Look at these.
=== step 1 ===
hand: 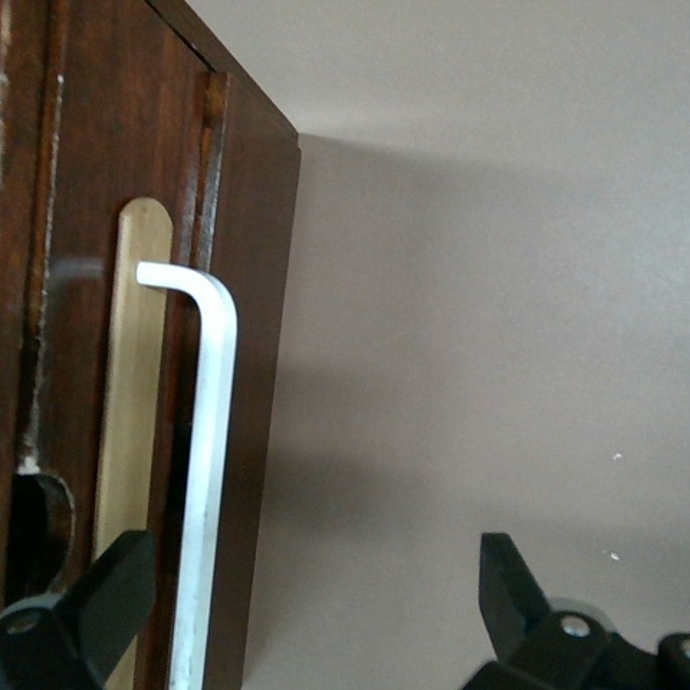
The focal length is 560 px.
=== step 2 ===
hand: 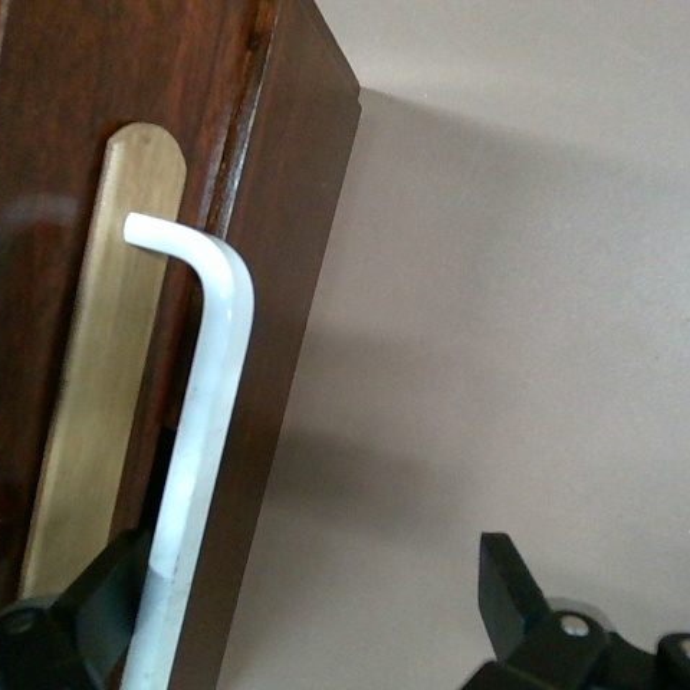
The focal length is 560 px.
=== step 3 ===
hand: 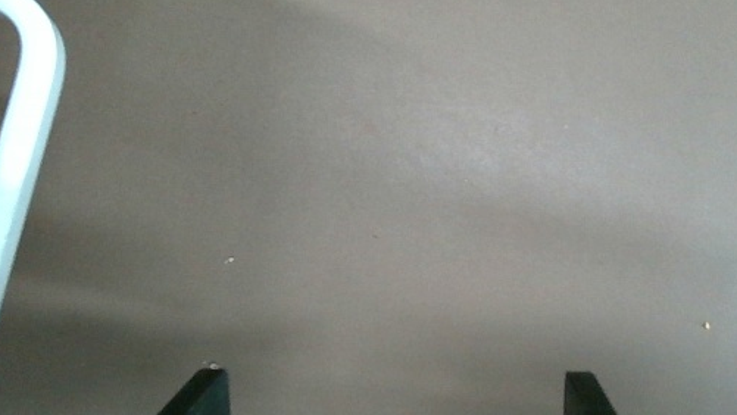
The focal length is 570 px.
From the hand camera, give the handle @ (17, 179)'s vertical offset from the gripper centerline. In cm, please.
6.6 centimetres up
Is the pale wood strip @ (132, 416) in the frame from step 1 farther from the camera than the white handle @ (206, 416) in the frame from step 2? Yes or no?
yes
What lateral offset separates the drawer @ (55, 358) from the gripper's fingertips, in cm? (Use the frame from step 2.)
5.5 centimetres left
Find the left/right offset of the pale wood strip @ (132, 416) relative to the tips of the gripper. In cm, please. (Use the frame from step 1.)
6.2 centimetres left
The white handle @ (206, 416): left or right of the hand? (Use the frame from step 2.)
left
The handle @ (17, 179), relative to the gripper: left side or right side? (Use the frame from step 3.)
left
